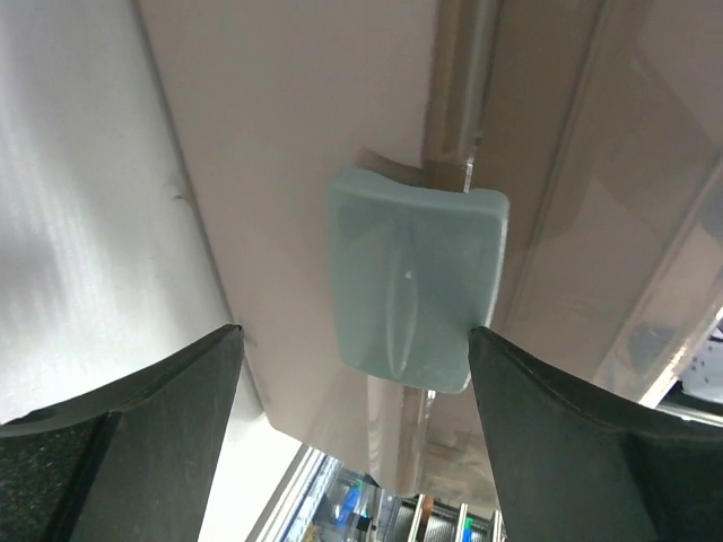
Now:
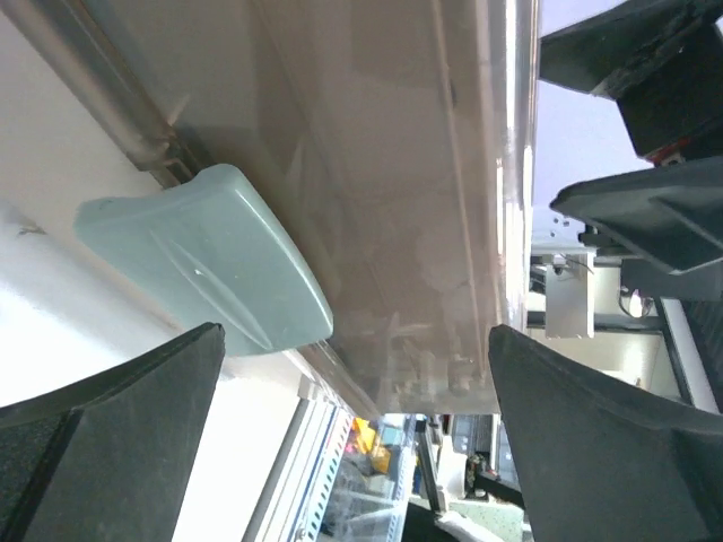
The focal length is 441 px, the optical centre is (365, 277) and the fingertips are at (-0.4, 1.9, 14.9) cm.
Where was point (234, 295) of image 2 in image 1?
[416, 313]
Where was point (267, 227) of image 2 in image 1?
[498, 264]
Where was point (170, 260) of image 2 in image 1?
[391, 253]
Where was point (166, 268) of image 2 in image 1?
[381, 260]
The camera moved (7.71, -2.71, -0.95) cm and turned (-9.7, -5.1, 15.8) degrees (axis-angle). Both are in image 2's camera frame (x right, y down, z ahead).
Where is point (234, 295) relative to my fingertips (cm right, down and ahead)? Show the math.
Match in image 1: (416, 313)
Lens distortion: small
Without the rotation = (416, 313) rotated by (9.7, 5.1, -15.8) degrees = (454, 218)
Parallax in x = 454 - 234 = 220 px
Pixels from centre = 454 - 365 = 89 px
Depth = (focal length · move right - pixels from centre · move ahead) / parallax = (441 · 7.71 - 89 · (-0.95)) / 220 = (3400.11 - (-84.55)) / 220 = 3484.66 / 220 = 15.8 cm
Right of the camera = (x - centre x) · depth / focal length = (234 - 365) · 15.8 / 441 = -4.7 cm
Down from the camera = (y - centre y) · depth / focal length = (295 - 277) · 15.8 / 441 = 0.6 cm
Offset = (right, down, depth) - fingertips = (-4.7, 0.6, 15.8) - (-0.4, 1.9, 14.9) = (-4.3, -1.3, 0.9) cm
Between the fingers? maybe
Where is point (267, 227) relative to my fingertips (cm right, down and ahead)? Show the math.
Match in image 1: (498, 264)
Lens distortion: small
Without the rotation = (498, 264) rotated by (9.7, 5.1, -15.8) degrees = (526, 144)
Parallax in x = 526 - 267 = 259 px
Pixels from centre = 526 - 365 = 161 px
Depth = (focal length · move right - pixels from centre · move ahead) / parallax = (441 · 7.71 - 161 · (-0.95)) / 259 = (3400.11 - (-152.95)) / 259 = 3553.06 / 259 = 13.7 cm
Right of the camera = (x - centre x) · depth / focal length = (267 - 365) · 13.7 / 441 = -3.0 cm
Down from the camera = (y - centre y) · depth / focal length = (227 - 277) · 13.7 / 441 = -1.6 cm
Offset = (right, down, depth) - fingertips = (-3.0, -1.6, 13.7) - (-0.4, 1.9, 14.9) = (-2.6, -3.5, -1.2) cm
Between the fingers? no
